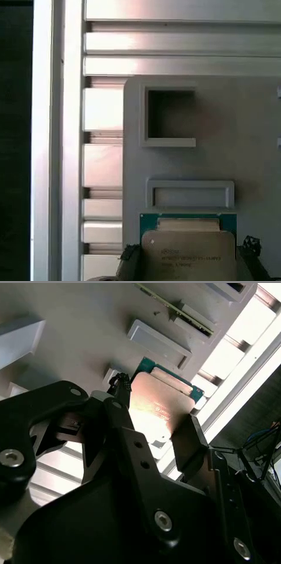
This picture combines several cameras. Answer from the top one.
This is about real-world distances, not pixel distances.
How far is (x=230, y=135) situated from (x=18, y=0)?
3.471 feet

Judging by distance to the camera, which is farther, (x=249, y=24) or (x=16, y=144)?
(x=16, y=144)

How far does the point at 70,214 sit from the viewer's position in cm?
25.0

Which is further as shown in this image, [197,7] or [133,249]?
[197,7]

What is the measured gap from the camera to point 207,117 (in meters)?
0.233

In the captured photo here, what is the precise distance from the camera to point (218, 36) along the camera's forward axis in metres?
0.237

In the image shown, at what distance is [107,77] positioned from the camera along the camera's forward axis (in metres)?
0.245

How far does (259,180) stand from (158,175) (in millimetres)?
71

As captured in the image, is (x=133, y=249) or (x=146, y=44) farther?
(x=146, y=44)

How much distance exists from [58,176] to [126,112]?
70mm

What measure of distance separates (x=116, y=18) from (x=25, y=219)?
3.307 ft

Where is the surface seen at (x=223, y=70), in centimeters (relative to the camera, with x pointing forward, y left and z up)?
(23.6, -6.0, 5.0)

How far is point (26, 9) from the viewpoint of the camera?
1.102 metres

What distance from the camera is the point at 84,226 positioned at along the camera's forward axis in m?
0.249

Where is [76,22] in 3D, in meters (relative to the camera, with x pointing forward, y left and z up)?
(0.243, 0.046, 0.085)

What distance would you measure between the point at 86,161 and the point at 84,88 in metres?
0.053

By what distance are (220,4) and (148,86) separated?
91mm

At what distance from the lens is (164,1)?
237mm

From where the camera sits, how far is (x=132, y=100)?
0.773 ft

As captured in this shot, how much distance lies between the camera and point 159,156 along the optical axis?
0.236 m

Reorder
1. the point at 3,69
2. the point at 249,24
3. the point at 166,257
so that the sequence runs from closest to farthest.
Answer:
the point at 166,257 < the point at 249,24 < the point at 3,69

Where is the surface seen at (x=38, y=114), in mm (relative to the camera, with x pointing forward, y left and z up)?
(247, 73, 19)

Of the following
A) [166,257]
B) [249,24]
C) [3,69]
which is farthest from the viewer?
[3,69]
